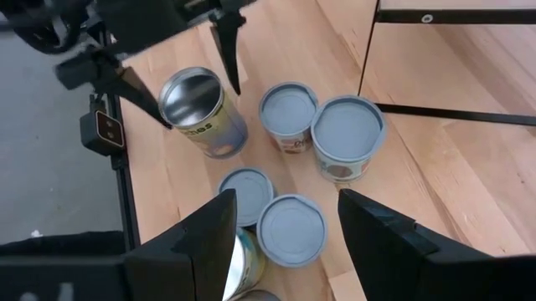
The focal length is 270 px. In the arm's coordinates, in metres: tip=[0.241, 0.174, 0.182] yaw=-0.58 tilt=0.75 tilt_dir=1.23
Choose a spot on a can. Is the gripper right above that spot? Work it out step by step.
Can: at (196, 105)
Going straight down, the gripper lands at: (314, 229)
Offset right in the picture ≈ -0.103 m
Offset up in the picture ≈ 0.113 m
Picture right, in the arm's axes = (cos(yaw), sin(yaw)) = (cos(-0.58), sin(-0.58)) = (0.836, -0.548)
Picture up, in the arm's axes = (-sin(yaw), cos(yaw)) = (0.548, 0.836)
Move = offset right × picture right + offset up × picture up = -0.103 × (0.836, -0.548) + 0.113 × (0.548, 0.836) = (-0.024, 0.151) m
Goal = tip + move = (0.241, 0.174) + (-0.024, 0.151) = (0.217, 0.325) m
Length of the move = √((-0.024)² + 0.151²) = 0.153 m
Lined up (within 0.02 m)? 0.153 ≥ 0.02, so no
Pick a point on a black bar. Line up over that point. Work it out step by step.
Black bar: at (389, 16)
Going straight down, the gripper lands at: (314, 229)
Offset right in the picture ≈ 0.069 m
Offset up in the picture ≈ 0.146 m
Picture right, in the arm's axes = (cos(yaw), sin(yaw)) = (cos(-0.58), sin(-0.58)) = (0.836, -0.548)
Picture up, in the arm's axes = (-sin(yaw), cos(yaw)) = (0.548, 0.836)
Move = offset right × picture right + offset up × picture up = 0.069 × (0.836, -0.548) + 0.146 × (0.548, 0.836) = (0.138, 0.084) m
Goal = tip + move = (0.241, 0.174) + (0.138, 0.084) = (0.379, 0.258) m
Length of the move = √(0.138² + 0.084²) = 0.162 m
Lined up to begin with (within 0.02 m)? 0.162 ≥ 0.02, so no
